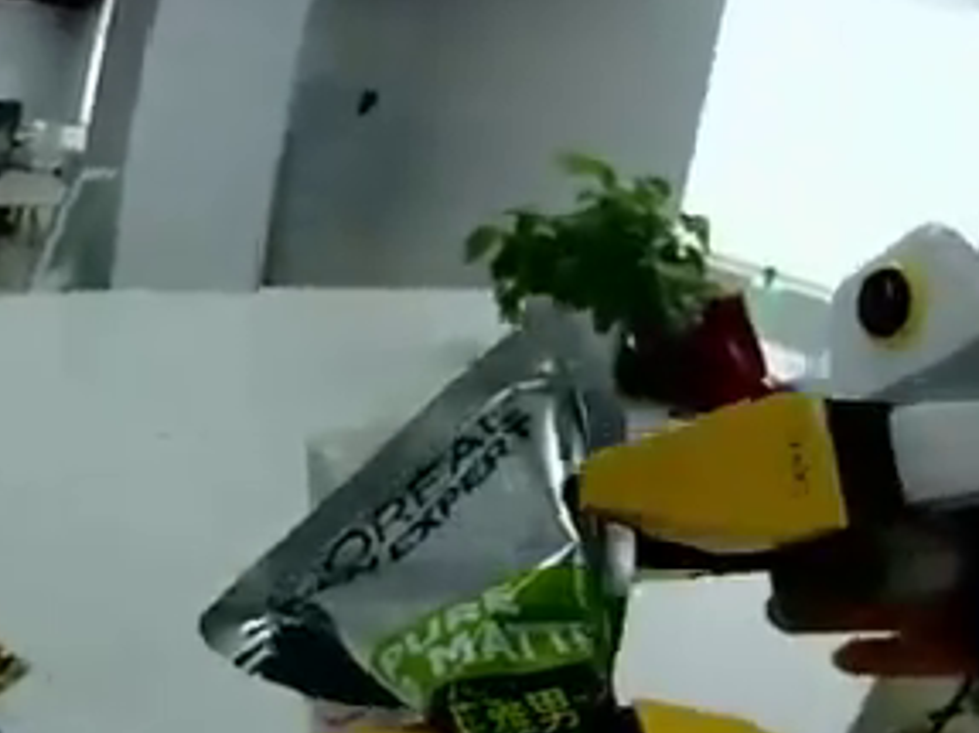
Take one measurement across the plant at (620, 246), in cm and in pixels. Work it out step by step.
Real size ≈ 36.1 cm
Opposite edges: (482, 227), (708, 259)
Size in pixels = √((708 − 482)² + (259 − 227)²) = 228 px
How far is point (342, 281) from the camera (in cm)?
359.9
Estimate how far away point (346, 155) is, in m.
3.498
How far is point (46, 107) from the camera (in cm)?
422.5
